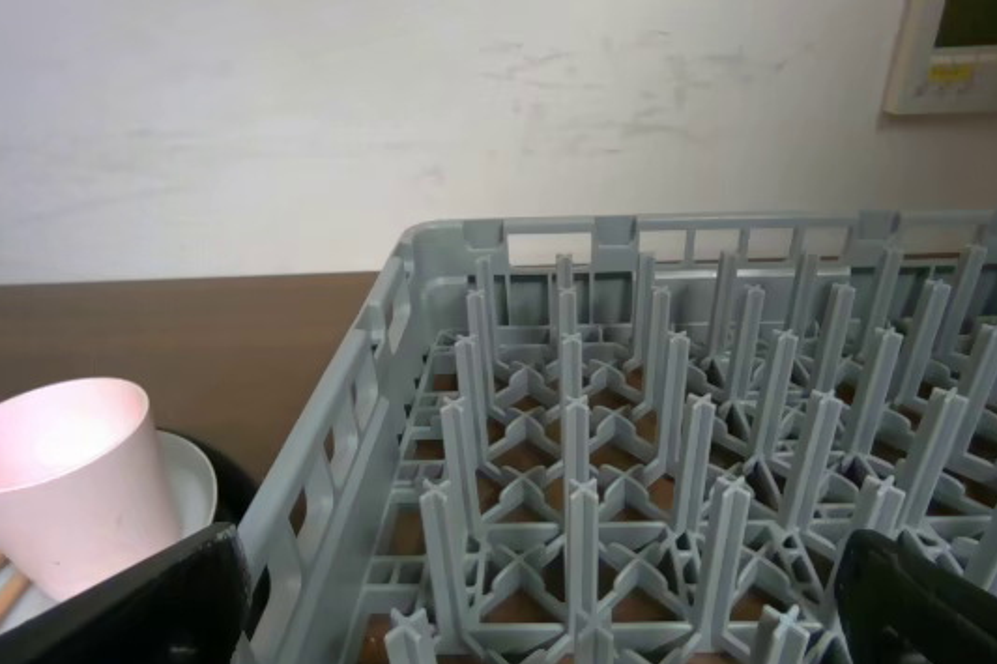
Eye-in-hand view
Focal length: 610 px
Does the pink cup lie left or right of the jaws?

Confirmed: left.

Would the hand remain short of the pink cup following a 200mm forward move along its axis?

no

